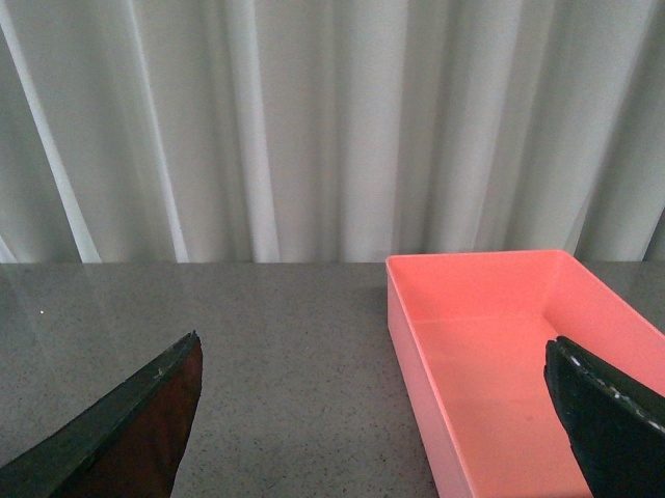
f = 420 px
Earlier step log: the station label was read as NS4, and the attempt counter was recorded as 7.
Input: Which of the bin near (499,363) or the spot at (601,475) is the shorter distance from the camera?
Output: the spot at (601,475)
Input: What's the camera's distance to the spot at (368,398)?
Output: about 45.3 cm
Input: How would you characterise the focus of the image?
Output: Generally sharp and clear.
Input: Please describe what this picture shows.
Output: An open, empty pink bin rests on a dark grey speckled surface in front of a pale grey curtain, with two dark gripper fingers visible at the lower edges.
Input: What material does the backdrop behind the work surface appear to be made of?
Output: The backdrop appears to be made of fabric.
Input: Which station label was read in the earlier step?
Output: NS4
